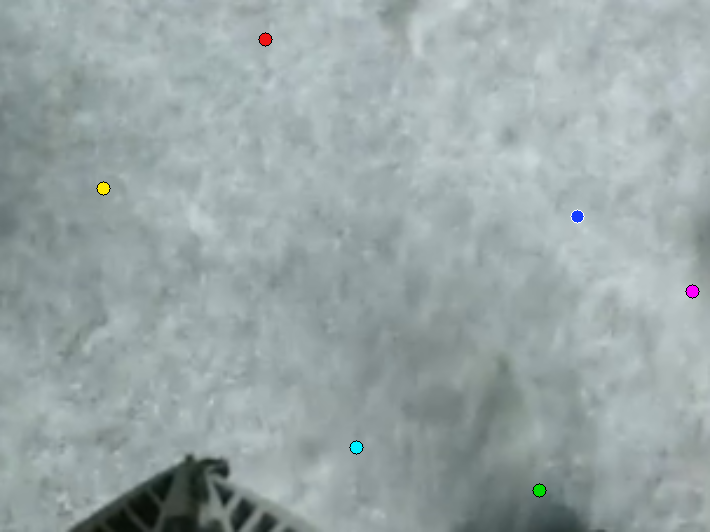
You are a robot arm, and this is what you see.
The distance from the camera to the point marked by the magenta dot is 0.239 m.
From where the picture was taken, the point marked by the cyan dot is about 0.211 m away.
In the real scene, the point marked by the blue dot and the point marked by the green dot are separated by 0.068 m, point to point.
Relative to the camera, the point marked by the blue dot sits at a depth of 0.237 m.
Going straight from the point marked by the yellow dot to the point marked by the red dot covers 0.055 m.
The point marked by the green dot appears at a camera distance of 0.218 m.
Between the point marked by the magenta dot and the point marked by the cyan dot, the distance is 0.093 m.
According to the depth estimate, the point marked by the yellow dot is 0.214 m from the camera.
